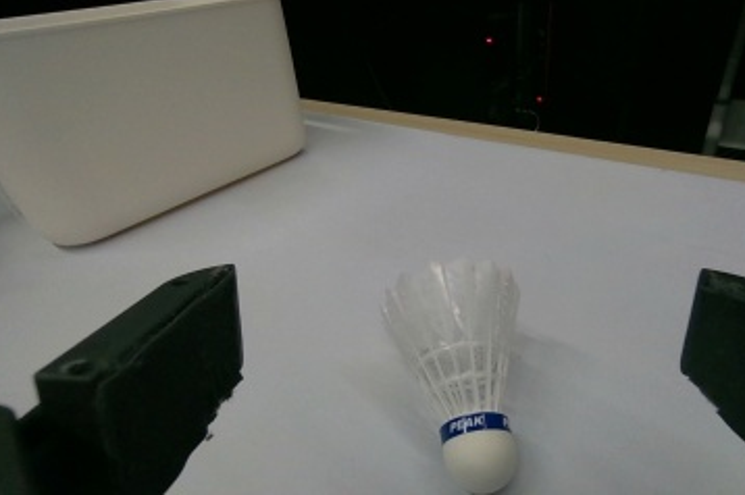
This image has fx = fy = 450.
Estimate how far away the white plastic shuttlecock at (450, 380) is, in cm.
15.7
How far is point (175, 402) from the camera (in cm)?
6.5
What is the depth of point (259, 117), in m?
0.403
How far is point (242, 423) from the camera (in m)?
0.191
